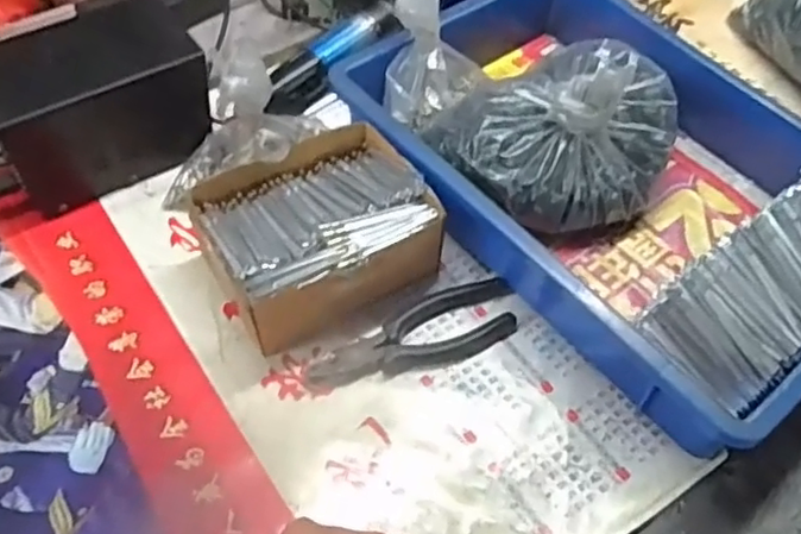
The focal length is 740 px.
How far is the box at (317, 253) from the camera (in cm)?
57.1
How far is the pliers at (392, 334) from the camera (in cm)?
55.7
